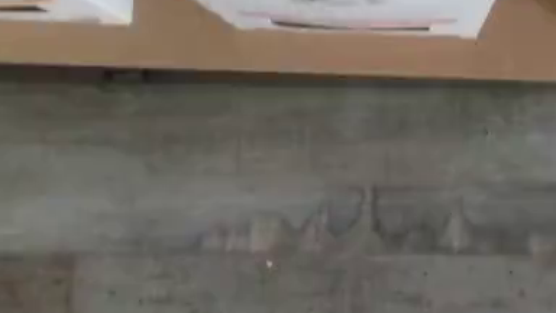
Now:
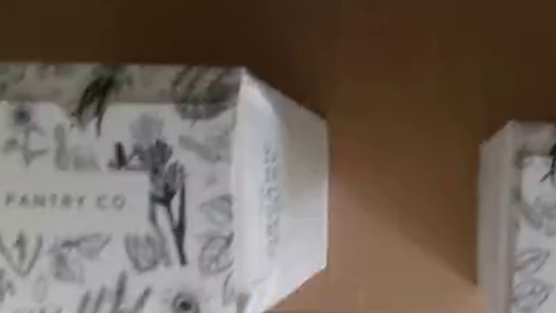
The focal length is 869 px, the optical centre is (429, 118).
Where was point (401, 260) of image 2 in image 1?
[544, 31]
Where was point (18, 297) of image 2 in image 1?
out of view
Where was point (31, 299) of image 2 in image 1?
out of view
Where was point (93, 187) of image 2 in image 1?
out of view
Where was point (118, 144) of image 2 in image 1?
out of view
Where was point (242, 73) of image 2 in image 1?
out of view
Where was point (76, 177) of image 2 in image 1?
out of view
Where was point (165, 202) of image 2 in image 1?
out of view
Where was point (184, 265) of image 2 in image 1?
out of view
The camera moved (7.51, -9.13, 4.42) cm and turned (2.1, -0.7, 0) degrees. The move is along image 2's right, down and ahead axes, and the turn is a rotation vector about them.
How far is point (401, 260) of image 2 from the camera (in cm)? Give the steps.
Same point in image 1: (544, 31)
Lens distortion: small
Corrected for the turn = (544, 31) rotated by (-2.1, 0.7, 0) degrees = (554, 63)
Parallax in y = 63 − 260 = -197 px
Pixels from centre = 63 − 118 = -55 px
Depth = (focal length × move down − pixels from centre × move ahead) ÷ parallax = (869 × (-9.13) − (-55) × 4.42) ÷ (-197) = (-7933.97 − (-243.1)) ÷ (-197) = -7690.87 ÷ (-197) = 39.0 cm
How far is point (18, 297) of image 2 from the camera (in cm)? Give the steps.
Same point in image 1: out of view, so can't triangulate
Estimated depth ≈ 20.7 cm
